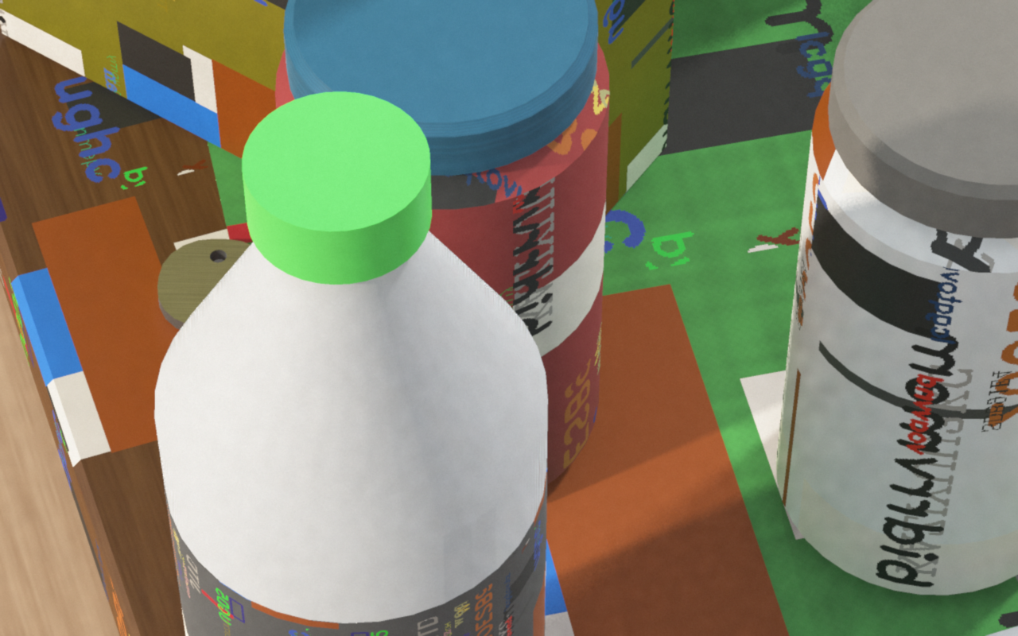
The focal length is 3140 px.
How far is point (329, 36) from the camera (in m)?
0.618
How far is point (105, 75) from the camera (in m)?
0.781
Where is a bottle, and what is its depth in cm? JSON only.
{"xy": [352, 406], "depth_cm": 51.5}
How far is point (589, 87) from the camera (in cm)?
62.4
